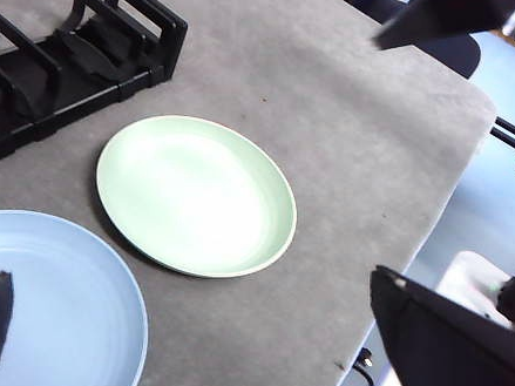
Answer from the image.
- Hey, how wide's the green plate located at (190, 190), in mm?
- 203 millimeters.
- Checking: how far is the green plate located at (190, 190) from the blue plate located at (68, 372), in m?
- 0.219 meters.
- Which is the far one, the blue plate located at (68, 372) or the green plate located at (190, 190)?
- The green plate.
